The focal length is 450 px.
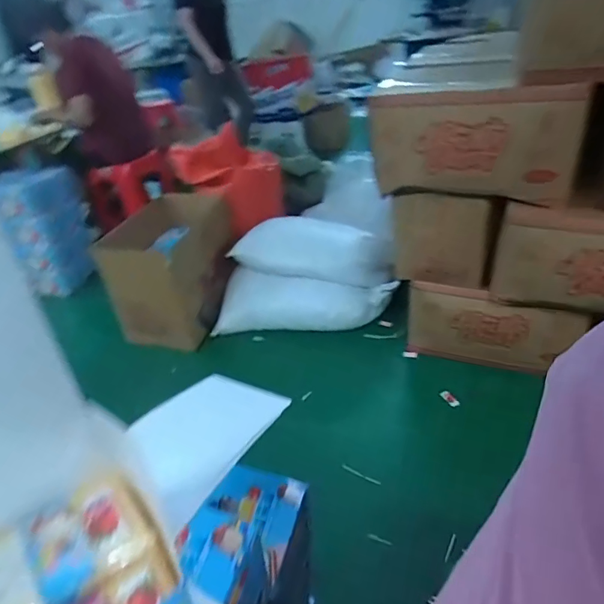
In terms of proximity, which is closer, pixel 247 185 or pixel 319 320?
pixel 319 320

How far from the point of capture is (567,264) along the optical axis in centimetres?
113.0

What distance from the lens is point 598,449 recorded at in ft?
0.432

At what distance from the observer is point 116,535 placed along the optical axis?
1.158ft

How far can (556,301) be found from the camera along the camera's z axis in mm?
1173

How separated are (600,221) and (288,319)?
1068mm

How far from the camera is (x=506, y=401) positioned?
1352 mm

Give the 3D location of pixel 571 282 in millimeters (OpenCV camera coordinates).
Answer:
(679, -49, 1134)

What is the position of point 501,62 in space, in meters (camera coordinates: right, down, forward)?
(0.561, -0.674, 1.267)

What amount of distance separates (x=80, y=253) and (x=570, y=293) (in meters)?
2.077

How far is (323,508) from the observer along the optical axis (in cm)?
109.2

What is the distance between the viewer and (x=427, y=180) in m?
1.187

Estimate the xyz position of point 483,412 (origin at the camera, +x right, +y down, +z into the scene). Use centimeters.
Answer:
(54.2, 33.0, 134.9)

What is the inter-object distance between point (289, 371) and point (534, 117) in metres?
1.086

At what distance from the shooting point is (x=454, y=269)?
1361mm

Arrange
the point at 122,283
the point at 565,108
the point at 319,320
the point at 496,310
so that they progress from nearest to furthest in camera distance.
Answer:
the point at 565,108 < the point at 496,310 < the point at 122,283 < the point at 319,320

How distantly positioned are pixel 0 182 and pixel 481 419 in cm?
217.6

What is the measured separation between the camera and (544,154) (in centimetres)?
117.0

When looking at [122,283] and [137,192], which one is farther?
[137,192]

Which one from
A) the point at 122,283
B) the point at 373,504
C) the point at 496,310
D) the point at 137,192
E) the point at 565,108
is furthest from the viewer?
the point at 137,192

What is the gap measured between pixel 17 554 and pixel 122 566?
0.259ft

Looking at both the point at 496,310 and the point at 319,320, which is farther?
the point at 319,320

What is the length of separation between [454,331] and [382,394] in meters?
0.312
